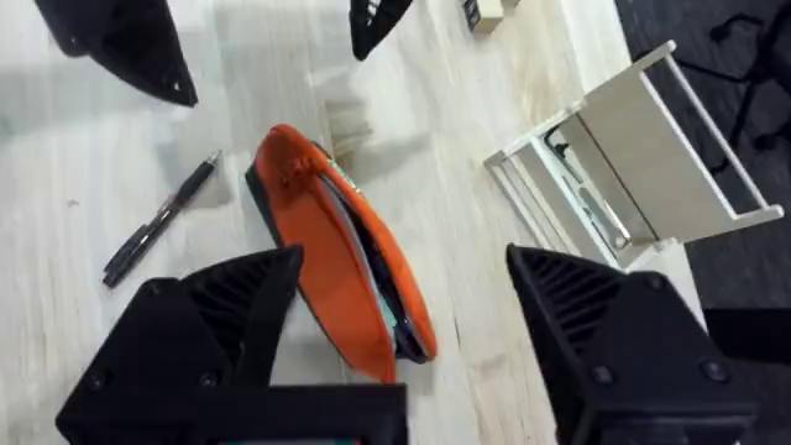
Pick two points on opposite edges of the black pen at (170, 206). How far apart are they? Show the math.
Actual size ≈ 14.1 cm
Endpoints: (105, 282), (218, 151)
Apparent size = √((218 - 105)² + (282 - 151)²) = 173 px
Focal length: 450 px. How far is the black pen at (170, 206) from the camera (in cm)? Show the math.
Depth = focal length · actual size / apparent size = 450 · 14.1 / 173 = 36.7 cm
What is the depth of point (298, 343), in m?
0.402
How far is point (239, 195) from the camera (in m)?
0.412
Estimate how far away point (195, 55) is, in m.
0.426
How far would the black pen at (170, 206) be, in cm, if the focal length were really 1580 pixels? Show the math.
Depth = focal length · actual size / apparent size = 1580 · 14.1 / 173 = 128.8 cm
